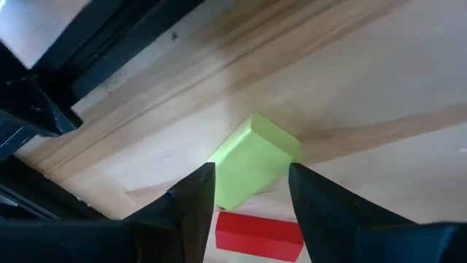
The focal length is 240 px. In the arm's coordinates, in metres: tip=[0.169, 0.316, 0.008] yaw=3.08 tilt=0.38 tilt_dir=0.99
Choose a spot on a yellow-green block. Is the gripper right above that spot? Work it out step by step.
Yellow-green block: pixel (251, 164)
Where the gripper would land: (258, 165)
Error right in the picture: about -0.003 m
Error up in the picture: about 0.000 m
Picture right, in the arm's axes = (cos(yaw), sin(yaw)) = (cos(3.08), sin(3.08)) = (-0.998, 0.062)
Picture up, in the arm's axes = (-sin(yaw), cos(yaw)) = (-0.062, -0.998)
Move = error right * picture right + error up * picture up = -0.003 * (-0.998, 0.062) + 0.000 * (-0.062, -0.998) = (0.003, 0.000) m
New position = tip + move = (0.169, 0.316) + (0.003, 0.000) = (0.172, 0.316) m
Distance to move = sqrt(0.003^2 + 0.000^2) = 0.003 m
Lined up (within 0.02 m)? 0.003 < 0.02, so yes
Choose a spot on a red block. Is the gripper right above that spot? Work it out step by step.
Red block: pixel (260, 234)
Where the gripper would land: (258, 165)
Error right in the picture: about 0.004 m
Error up in the picture: about -0.073 m
Picture right, in the arm's axes = (cos(yaw), sin(yaw)) = (cos(3.08), sin(3.08)) = (-0.998, 0.062)
Picture up, in the arm's axes = (-sin(yaw), cos(yaw)) = (-0.062, -0.998)
Move = error right * picture right + error up * picture up = 0.004 * (-0.998, 0.062) + (-0.073) * (-0.062, -0.998) = (0.001, 0.073) m
New position = tip + move = (0.169, 0.316) + (0.001, 0.073) = (0.170, 0.389) m
Distance to move = sqrt(0.001^2 + 0.073^2) = 0.073 m
Lined up (within 0.02 m)? 0.073 >= 0.02, so no
